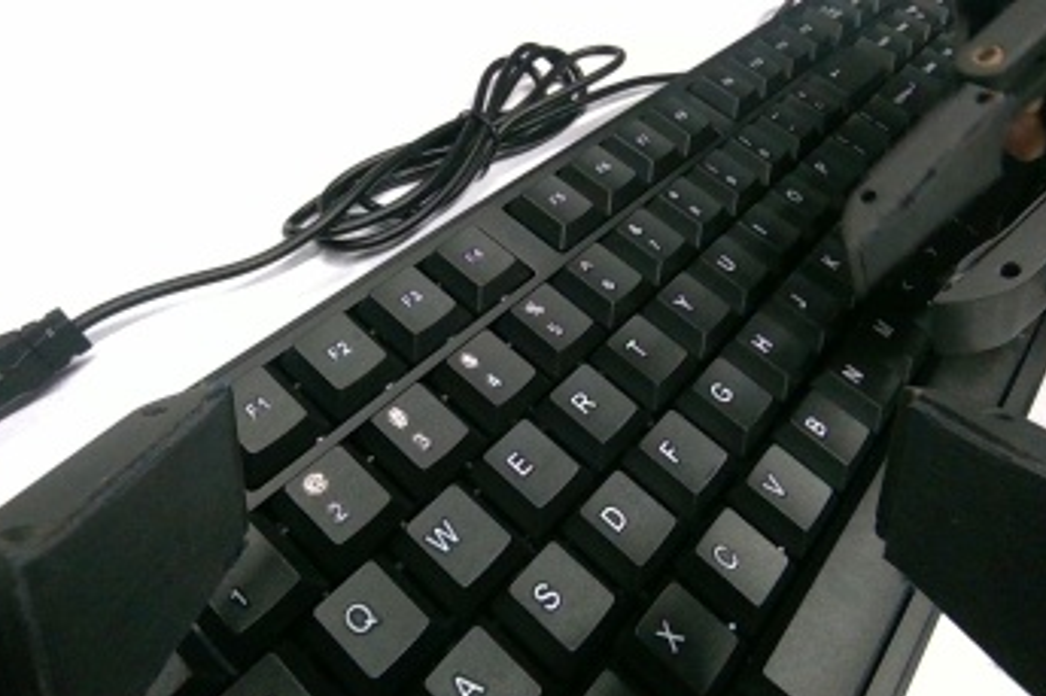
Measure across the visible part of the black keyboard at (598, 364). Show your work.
Real span: about 15.6 cm
Opposite edges: (229, 364), (935, 364)
Apparent span = 935 - 229 = 706 px
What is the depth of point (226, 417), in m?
0.08
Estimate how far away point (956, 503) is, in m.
0.07
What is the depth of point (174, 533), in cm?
7.2
